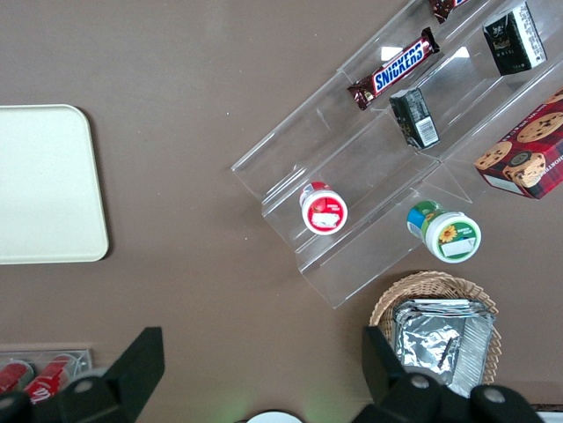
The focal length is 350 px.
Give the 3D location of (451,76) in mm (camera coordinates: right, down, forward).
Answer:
(247, -198, 525)

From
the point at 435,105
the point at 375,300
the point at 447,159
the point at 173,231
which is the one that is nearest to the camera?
the point at 447,159

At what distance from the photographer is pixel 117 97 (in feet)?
1.731

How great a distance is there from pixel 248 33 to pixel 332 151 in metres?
0.212

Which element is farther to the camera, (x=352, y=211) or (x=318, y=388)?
(x=318, y=388)

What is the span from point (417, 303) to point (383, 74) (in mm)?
365

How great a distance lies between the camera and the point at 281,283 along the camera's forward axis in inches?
24.24

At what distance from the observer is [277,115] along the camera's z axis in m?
0.540

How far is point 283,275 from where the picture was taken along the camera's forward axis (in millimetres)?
613

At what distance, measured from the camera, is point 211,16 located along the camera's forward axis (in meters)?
0.500

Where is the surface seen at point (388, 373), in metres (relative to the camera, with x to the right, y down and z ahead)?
(0.031, 0.050, 0.107)

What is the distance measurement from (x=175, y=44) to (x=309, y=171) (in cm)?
27.1

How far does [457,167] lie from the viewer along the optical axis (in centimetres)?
51.4

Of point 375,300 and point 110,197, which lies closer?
point 110,197

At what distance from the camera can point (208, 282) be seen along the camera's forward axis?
61.2 centimetres

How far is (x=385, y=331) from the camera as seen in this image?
0.653m

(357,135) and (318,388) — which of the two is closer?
(357,135)

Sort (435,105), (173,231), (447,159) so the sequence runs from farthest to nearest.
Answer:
(173,231), (435,105), (447,159)

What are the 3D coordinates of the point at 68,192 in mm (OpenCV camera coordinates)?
(-351, -26, 565)

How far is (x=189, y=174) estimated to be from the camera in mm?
562

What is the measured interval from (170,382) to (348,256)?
0.431 meters

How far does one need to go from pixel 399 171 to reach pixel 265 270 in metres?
0.281

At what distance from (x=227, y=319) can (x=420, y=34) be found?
54.8cm
